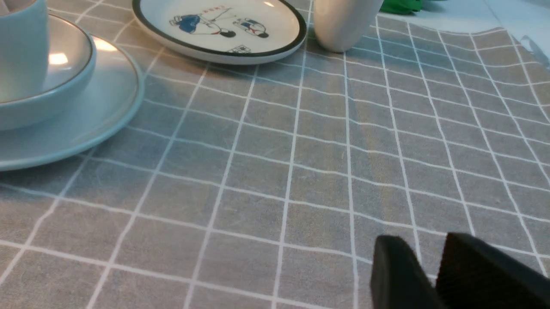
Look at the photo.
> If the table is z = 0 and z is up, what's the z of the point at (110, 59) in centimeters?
It's 1.7 centimeters up.
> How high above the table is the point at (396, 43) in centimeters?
It's 0.0 centimeters up.
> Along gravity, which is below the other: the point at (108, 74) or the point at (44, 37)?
The point at (108, 74) is lower.
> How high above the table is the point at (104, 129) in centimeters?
It's 1.8 centimeters up.
